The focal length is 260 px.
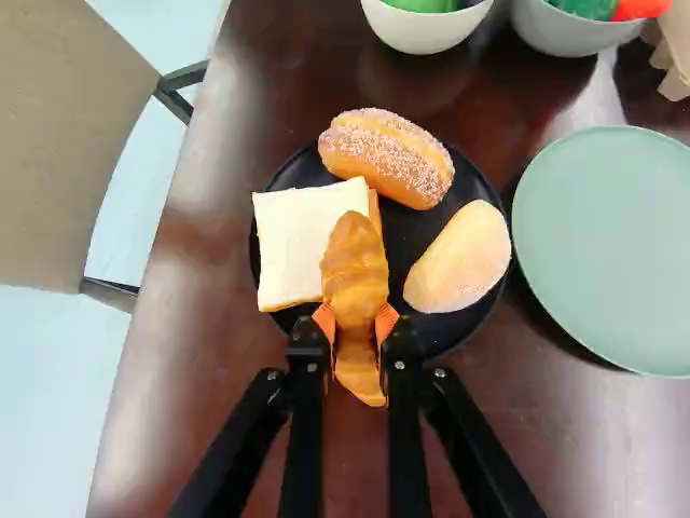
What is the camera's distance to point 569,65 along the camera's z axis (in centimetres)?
31.6

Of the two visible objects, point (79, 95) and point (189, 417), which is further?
point (79, 95)

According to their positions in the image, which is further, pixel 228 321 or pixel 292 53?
pixel 292 53

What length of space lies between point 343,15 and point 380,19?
102 mm

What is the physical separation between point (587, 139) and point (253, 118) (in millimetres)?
383

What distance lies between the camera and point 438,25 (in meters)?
0.275

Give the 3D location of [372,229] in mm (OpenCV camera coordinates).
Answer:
(13, -28, 181)

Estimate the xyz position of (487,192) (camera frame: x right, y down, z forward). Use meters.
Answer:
(0.139, -0.079, 0.266)

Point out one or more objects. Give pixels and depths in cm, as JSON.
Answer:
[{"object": "black plate", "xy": [440, 336], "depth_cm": 23.4}, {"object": "green plate", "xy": [609, 249], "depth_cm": 25.1}, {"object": "pale bun", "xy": [460, 259], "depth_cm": 20.6}, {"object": "sugared roll", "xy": [388, 155], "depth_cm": 22.7}, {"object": "golden-brown croissant", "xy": [354, 266], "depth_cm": 17.1}]

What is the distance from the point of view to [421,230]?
0.886 feet

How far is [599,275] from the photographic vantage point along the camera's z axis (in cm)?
24.5

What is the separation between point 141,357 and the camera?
25.3 centimetres

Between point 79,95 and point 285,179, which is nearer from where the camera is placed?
point 285,179

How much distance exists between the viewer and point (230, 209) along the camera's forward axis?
0.288m

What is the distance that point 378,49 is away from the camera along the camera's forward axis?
33.6 centimetres

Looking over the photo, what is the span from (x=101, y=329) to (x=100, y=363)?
0.440 ft

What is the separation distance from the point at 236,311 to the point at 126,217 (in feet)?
4.307

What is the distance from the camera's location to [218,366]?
247 millimetres
